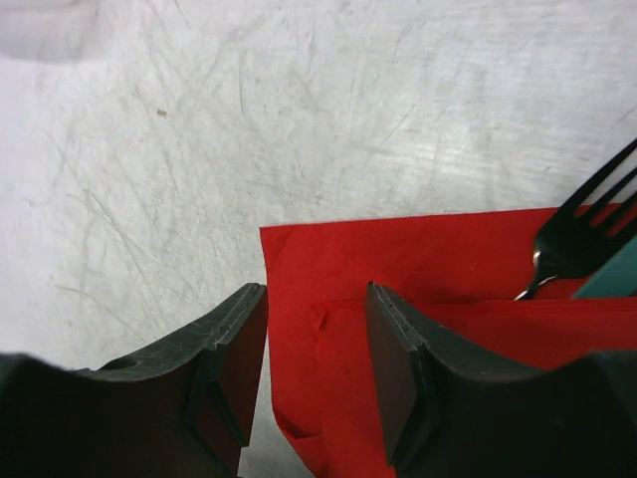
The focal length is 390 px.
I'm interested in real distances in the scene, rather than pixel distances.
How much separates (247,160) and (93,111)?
187mm

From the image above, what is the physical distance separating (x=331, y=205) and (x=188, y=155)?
118mm

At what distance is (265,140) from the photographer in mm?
226

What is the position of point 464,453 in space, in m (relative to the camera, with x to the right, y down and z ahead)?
(0.023, 0.034, 0.060)

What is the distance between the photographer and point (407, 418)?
0.287 feet

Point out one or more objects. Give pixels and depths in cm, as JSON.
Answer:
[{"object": "dark fork", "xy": [577, 239], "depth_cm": 14.1}]

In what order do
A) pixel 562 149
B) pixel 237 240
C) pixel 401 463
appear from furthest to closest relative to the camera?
1. pixel 237 240
2. pixel 562 149
3. pixel 401 463

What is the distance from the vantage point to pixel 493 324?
0.500ft

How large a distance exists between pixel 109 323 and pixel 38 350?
0.521 feet

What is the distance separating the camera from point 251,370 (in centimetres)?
12.4

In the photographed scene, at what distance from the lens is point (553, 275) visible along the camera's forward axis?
0.477 feet

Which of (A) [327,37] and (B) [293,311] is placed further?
(B) [293,311]

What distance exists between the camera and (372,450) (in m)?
0.193

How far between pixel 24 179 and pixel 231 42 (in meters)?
0.320

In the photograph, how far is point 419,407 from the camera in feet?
0.258

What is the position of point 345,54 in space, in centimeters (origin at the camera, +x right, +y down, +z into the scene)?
(1.5, -9.1, 19.4)

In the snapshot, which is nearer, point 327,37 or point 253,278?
point 327,37

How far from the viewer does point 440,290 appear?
6.79 inches
